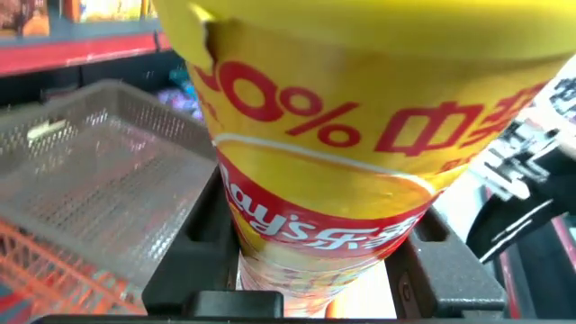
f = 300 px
depth check: the point at (124, 152) beyond the point at (134, 46)? (yes/no)

no

Tell me how far into the scene the point at (58, 208) sits, measured from the camera. [metres]

~0.473 metres

Roughly how far is the point at (256, 220) from the point at (37, 137) in the actual scene in metres?

~0.612 metres

From the camera's point of view, is the point at (118, 115) more than 0.47 metres away? (yes/no)

yes

I need to know which is nearer the camera, the point at (256, 220) or the point at (36, 208).

the point at (256, 220)

What's the depth to the point at (37, 137) in metres?

~0.509 metres

